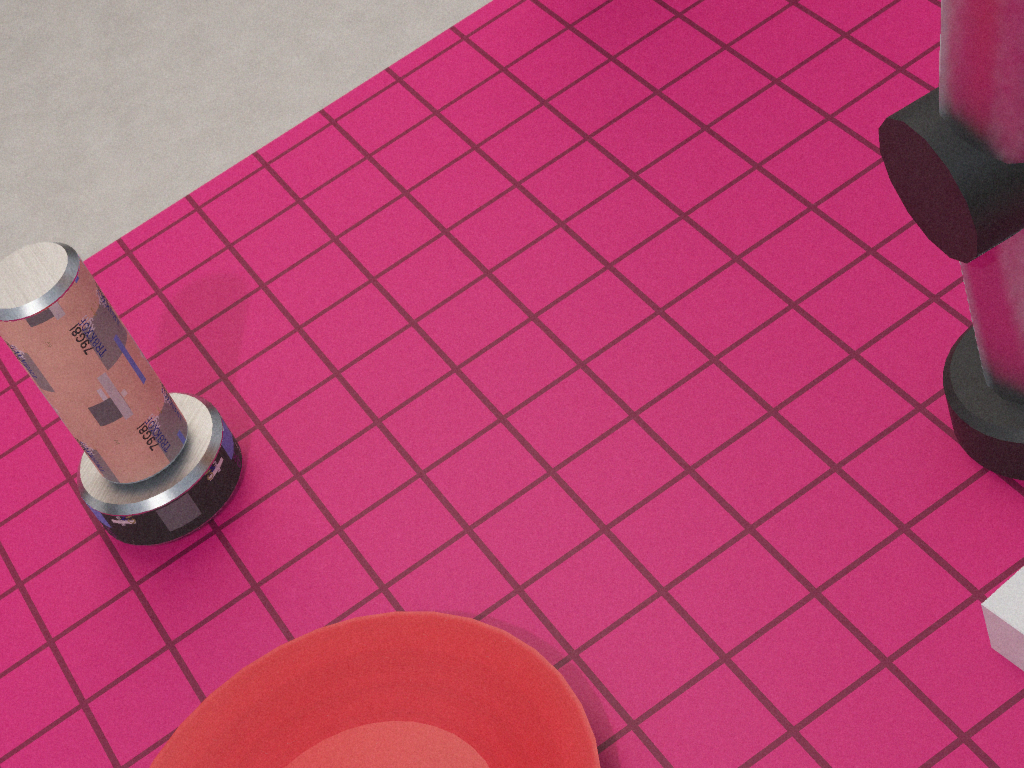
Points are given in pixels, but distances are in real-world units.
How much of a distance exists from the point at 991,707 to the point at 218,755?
353 mm

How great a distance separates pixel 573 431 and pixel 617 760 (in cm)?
20.1

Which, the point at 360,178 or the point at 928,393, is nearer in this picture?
the point at 928,393

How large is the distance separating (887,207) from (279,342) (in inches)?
13.80

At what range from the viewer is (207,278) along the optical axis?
46.30 inches

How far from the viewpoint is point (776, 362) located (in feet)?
3.227

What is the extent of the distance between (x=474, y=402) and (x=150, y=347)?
22.8 cm

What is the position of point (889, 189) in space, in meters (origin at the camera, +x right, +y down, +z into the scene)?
(0.203, -0.104, 1.042)

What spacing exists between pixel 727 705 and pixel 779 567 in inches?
3.00

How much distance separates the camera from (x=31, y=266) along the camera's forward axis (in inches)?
37.24

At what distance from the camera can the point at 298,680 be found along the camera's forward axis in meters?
0.921

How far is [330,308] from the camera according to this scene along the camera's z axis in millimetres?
1121

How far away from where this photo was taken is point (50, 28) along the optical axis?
3.121m

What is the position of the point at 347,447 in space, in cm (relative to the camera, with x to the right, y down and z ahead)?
(-8.8, 3.4, 103.9)

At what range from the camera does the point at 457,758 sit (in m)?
0.876

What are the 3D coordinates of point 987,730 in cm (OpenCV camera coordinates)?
(19.8, 14.4, 80.7)

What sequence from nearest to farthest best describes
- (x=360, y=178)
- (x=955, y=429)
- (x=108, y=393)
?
(x=955, y=429)
(x=108, y=393)
(x=360, y=178)

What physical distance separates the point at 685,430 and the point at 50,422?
39.0cm

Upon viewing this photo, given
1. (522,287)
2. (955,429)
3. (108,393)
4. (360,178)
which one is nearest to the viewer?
(955,429)

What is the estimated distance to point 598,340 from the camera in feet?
3.394

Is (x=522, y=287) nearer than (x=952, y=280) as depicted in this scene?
No

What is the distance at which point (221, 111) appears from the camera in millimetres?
2808

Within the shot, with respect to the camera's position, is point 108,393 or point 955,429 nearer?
point 955,429
